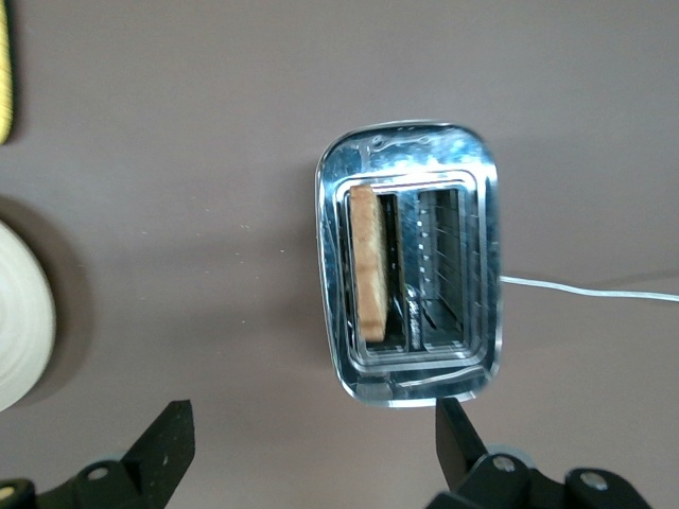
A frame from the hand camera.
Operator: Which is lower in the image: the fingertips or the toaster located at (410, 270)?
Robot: the fingertips
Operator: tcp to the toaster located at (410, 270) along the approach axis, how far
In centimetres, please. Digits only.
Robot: 18.9
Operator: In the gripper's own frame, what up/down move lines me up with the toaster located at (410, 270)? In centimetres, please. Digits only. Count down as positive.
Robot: -2.5
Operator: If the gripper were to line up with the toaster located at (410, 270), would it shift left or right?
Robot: right
